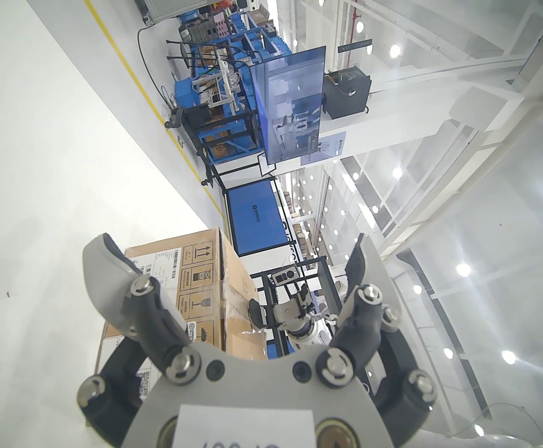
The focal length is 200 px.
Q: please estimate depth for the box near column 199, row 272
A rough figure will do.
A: 28cm.
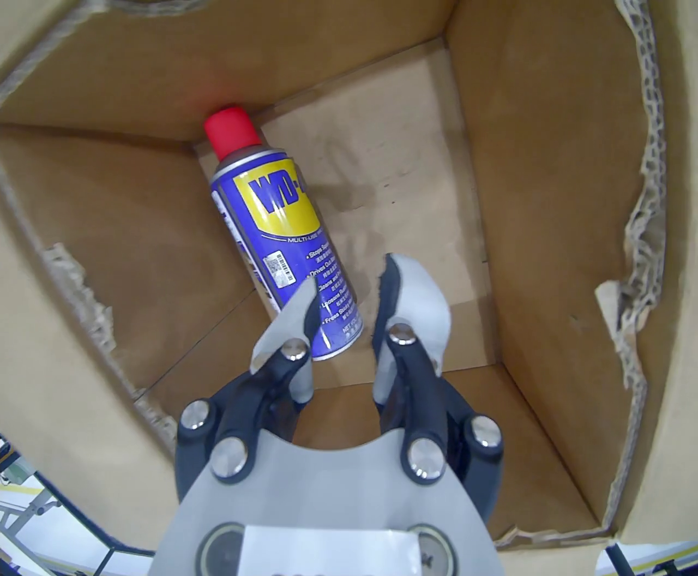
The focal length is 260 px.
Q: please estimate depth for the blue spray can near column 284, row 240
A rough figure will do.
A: 18cm.
